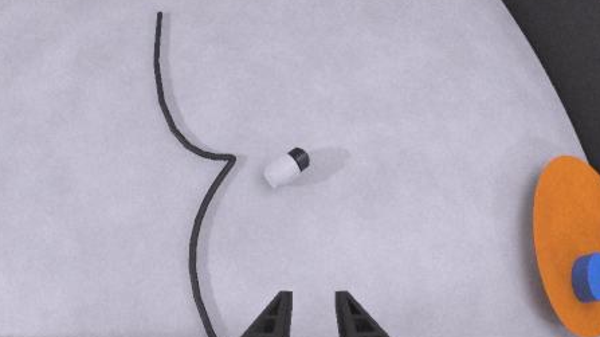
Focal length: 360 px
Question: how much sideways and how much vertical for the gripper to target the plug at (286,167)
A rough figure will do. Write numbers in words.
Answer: two centimetres to the left; four centimetres up

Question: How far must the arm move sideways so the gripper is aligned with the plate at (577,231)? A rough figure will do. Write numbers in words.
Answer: thirty-two centimetres to the right

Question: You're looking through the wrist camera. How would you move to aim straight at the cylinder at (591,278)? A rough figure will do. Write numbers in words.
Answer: thirty centimetres to the right; eight centimetres down

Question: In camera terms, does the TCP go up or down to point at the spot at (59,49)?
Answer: up

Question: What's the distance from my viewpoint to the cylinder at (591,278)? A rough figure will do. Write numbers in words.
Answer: thirty centimetres

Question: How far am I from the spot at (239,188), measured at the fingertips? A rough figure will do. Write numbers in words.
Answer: fifteen centimetres

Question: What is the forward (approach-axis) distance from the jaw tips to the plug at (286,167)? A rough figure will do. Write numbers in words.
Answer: thirteen centimetres

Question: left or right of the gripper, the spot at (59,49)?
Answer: left

